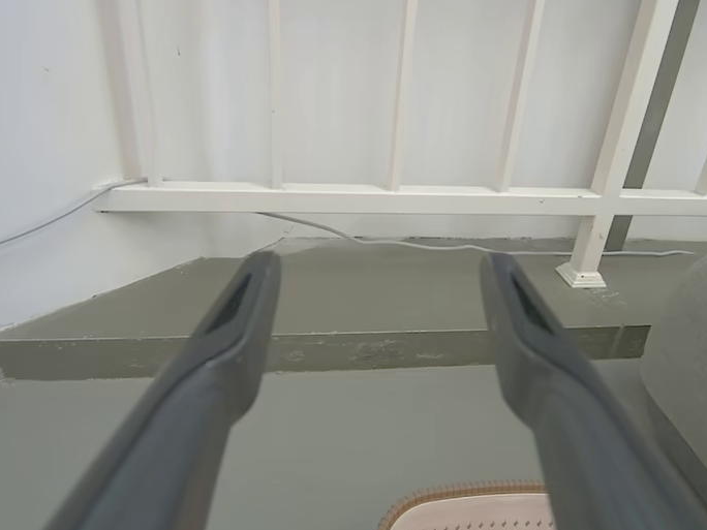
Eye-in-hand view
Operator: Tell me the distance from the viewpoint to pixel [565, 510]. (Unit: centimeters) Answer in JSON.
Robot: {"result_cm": 7}
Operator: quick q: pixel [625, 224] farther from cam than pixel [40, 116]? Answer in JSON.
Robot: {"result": true}
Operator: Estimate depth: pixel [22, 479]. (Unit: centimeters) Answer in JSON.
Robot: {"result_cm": 63}
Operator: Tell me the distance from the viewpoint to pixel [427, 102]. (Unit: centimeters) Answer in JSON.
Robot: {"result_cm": 103}
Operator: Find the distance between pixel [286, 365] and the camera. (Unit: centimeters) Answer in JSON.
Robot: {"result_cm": 82}
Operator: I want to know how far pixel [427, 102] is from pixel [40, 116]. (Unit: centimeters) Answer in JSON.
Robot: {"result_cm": 69}
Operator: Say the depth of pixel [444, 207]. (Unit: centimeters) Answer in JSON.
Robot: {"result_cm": 86}
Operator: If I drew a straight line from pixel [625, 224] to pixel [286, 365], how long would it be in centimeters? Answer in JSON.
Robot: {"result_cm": 82}
